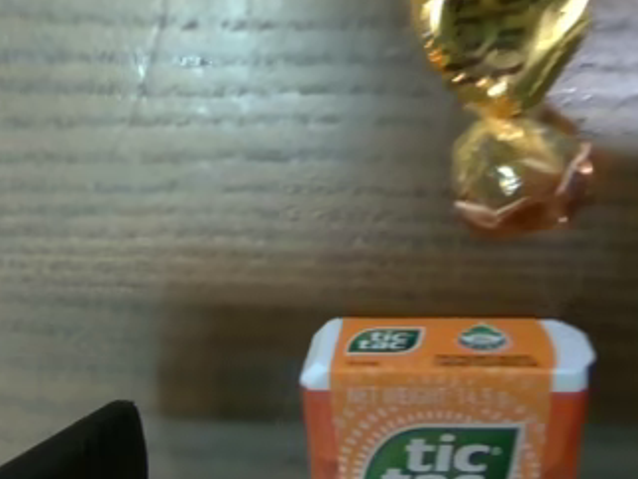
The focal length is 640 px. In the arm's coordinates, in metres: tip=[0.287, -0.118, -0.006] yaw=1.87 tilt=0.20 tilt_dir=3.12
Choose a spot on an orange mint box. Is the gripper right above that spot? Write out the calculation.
Orange mint box: at (444, 444)
Spot straight below the gripper: (390, 448)
Offset right in the image ≈ 0.007 m
Offset up in the image ≈ 0.008 m
Image right, in the arm's axes = (cos(yaw), sin(yaw)) = (cos(1.87), sin(1.87)) = (-0.295, 0.956)
Image up, in the arm's axes = (-sin(yaw), cos(yaw)) = (-0.956, -0.295)
Move = offset right × image right + offset up × image up = 0.007 × (-0.295, 0.956) + 0.008 × (-0.956, -0.295) = (-0.010, 0.004) m
Goal = tip + move = (0.287, -0.118) + (-0.010, 0.004) = (0.277, -0.114) m
Distance to move = √((-0.010)² + 0.004²) = 0.011 m
Lined up (within 0.02 m)? 0.011 < 0.02, so yes
